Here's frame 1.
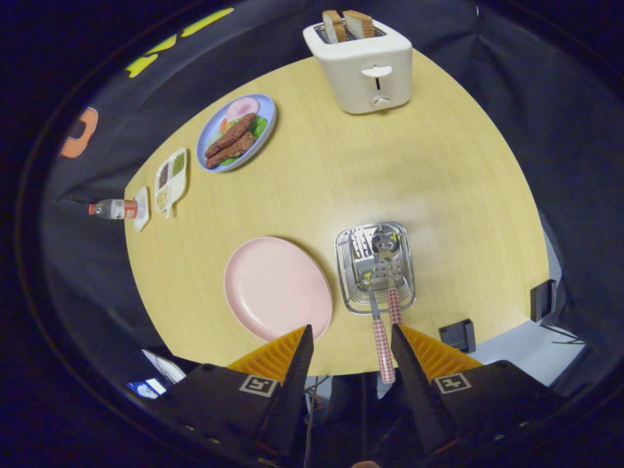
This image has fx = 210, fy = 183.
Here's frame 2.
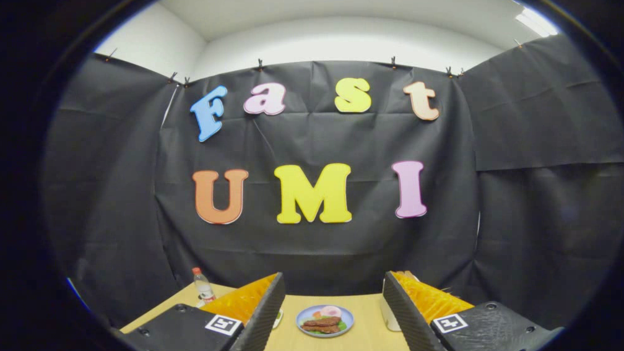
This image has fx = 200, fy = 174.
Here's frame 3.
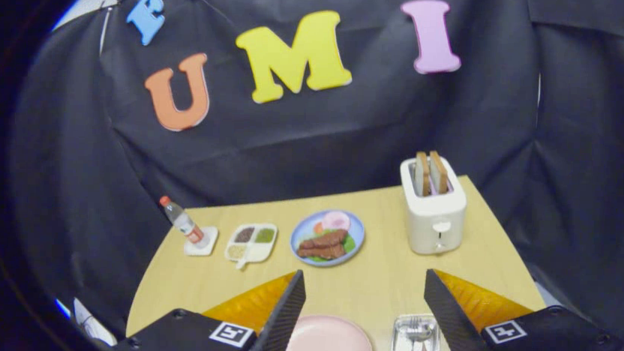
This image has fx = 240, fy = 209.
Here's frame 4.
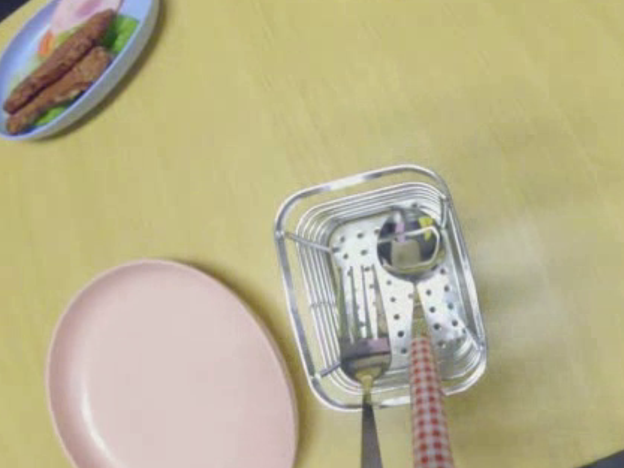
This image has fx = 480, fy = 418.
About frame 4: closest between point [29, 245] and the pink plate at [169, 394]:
the pink plate at [169, 394]
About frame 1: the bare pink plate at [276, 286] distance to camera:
34.8 cm
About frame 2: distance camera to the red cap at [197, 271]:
53.4 cm
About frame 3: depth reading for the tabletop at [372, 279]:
49.0 cm
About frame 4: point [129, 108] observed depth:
37.1 cm
